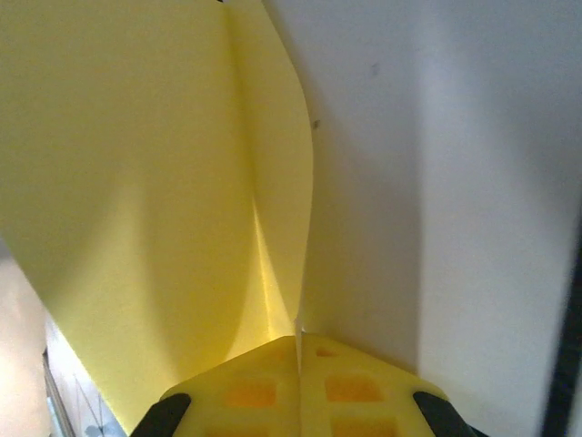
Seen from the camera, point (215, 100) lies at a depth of 10.1 centimetres.
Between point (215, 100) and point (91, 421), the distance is 37.5 centimetres.
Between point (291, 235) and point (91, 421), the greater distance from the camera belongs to point (91, 421).
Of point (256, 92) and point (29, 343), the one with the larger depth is point (29, 343).
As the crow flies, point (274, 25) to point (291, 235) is 5.5 centimetres.
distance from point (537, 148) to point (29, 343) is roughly 75.2 centimetres
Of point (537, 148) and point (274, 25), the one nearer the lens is point (537, 148).
